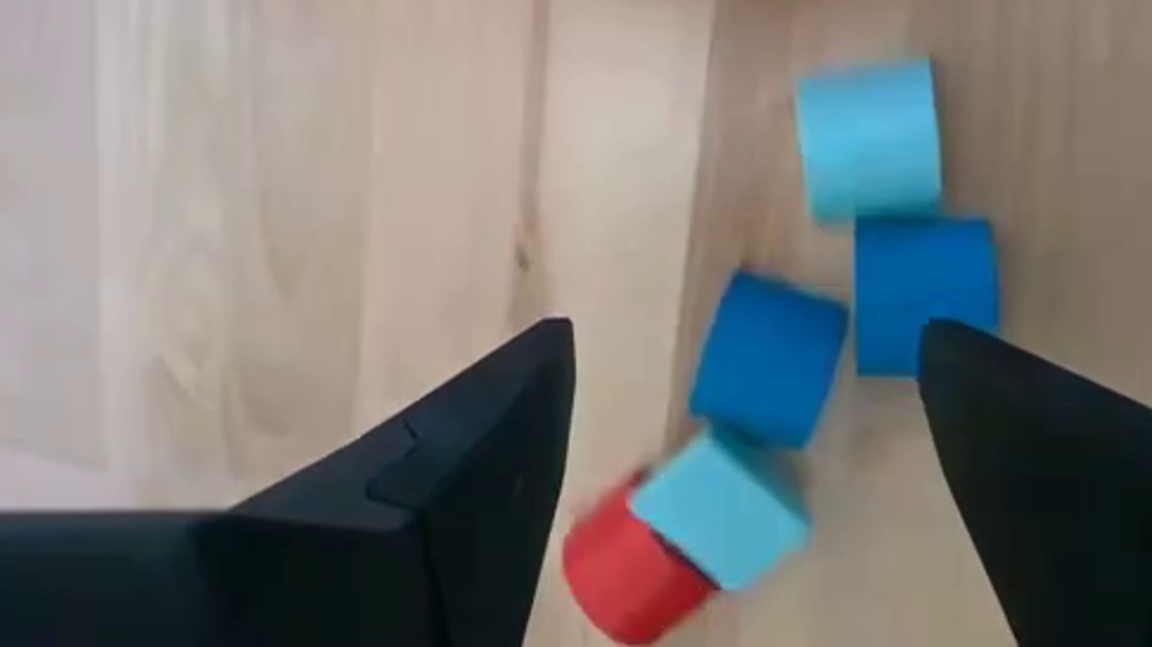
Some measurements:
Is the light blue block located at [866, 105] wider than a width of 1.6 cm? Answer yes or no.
yes
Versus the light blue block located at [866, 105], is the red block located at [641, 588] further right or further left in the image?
left
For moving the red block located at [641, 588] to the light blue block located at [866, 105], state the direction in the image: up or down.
up
